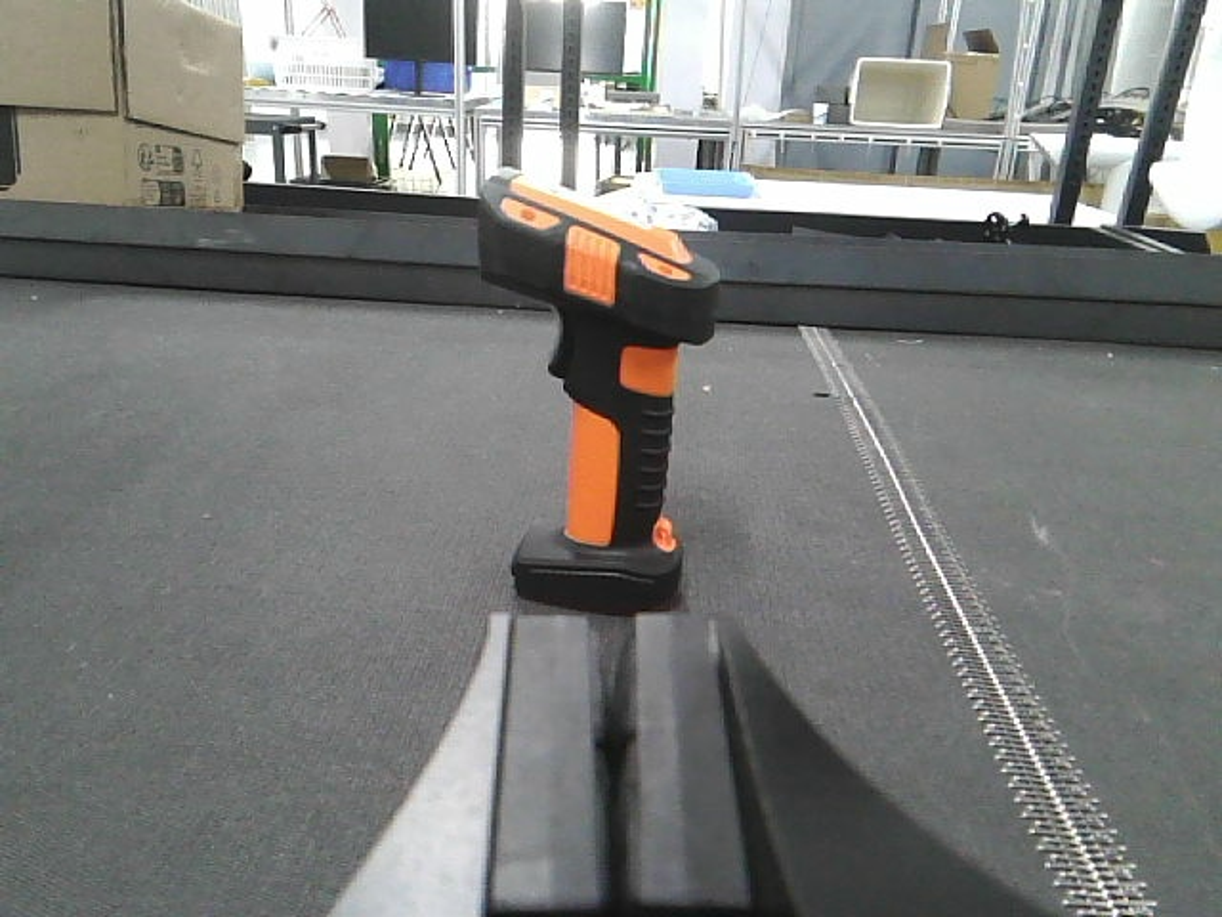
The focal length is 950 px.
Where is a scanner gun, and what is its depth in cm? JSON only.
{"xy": [606, 402], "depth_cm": 40.6}
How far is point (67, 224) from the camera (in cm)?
92.7
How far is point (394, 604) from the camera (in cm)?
41.9
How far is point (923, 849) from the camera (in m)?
0.079
